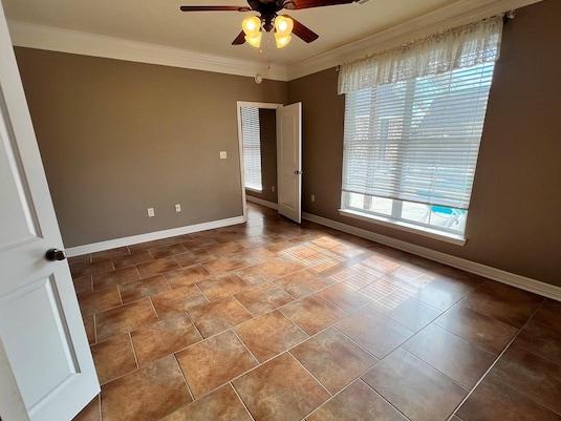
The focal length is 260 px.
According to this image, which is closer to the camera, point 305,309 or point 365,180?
point 305,309

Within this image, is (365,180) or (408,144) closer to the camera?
(408,144)

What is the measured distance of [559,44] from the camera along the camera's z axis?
84.5 inches

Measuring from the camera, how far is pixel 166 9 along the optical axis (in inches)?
101

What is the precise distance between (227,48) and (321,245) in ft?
9.74

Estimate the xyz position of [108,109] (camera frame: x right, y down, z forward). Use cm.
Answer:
(-218, -127, 334)

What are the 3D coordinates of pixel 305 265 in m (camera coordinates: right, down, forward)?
(0.29, 0.63, 3.03)

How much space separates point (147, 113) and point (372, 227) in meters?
3.50

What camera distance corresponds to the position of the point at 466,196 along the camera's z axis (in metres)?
2.76

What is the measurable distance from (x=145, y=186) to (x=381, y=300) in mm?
3361

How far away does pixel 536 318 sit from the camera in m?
2.09

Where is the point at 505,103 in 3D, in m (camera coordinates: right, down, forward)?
(2.02, -0.95, 2.42)

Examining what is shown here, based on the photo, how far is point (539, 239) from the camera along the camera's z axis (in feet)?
7.85

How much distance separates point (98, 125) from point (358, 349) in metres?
3.80

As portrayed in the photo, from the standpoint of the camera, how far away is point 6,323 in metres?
1.05

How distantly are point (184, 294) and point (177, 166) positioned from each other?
2.18 metres

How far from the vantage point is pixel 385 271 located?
2.87 metres

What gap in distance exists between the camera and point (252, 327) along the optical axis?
200cm

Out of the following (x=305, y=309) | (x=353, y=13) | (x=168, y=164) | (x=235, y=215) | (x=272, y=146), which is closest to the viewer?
(x=305, y=309)

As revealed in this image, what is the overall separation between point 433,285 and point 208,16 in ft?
11.4

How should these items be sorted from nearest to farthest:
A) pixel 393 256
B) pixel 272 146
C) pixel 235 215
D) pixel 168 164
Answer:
1. pixel 393 256
2. pixel 168 164
3. pixel 235 215
4. pixel 272 146

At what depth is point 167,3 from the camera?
8.01 ft

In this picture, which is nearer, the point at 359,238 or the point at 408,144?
the point at 408,144
